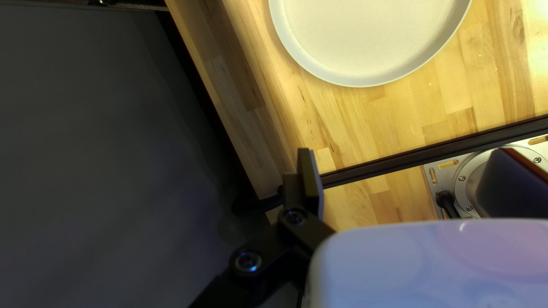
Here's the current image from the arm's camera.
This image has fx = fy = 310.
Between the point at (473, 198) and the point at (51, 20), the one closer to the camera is the point at (51, 20).
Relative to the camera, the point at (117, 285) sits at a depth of 35.0 centimetres.
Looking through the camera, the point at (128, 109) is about 46.3 centimetres away.
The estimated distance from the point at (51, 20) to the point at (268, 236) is 46.3 centimetres.
